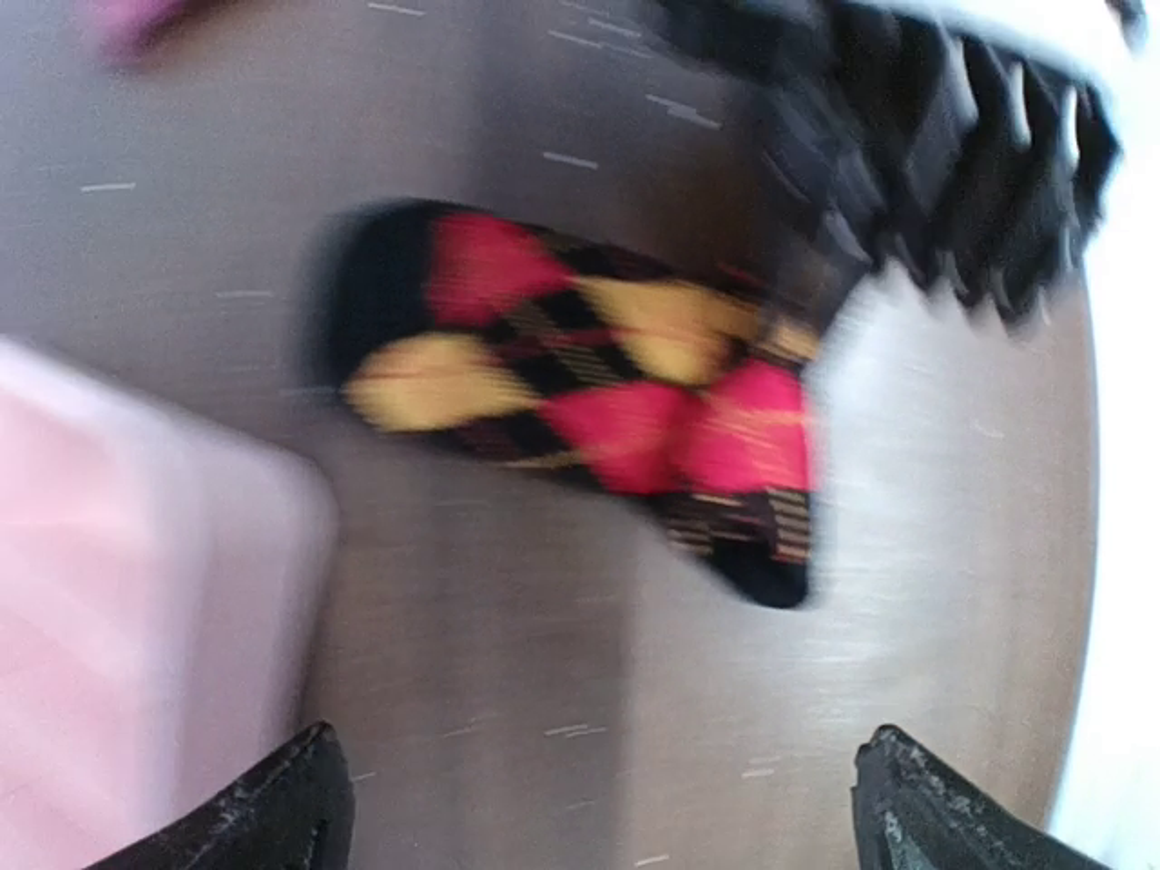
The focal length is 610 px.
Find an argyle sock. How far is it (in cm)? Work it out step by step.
Position in the image: (546, 352)
Edges: (547, 473), (645, 257)
Size in pixels = sqrt((645 - 547)**2 + (473 - 257)**2) = 237 px
True size ~ 7.2 cm
Distance from the camera = focal length * true size / size in pixels = 610 * 7.2 / 237 = 18.5 cm
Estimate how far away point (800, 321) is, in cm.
14.6
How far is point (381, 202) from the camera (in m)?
0.189
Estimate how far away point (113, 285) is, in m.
0.194
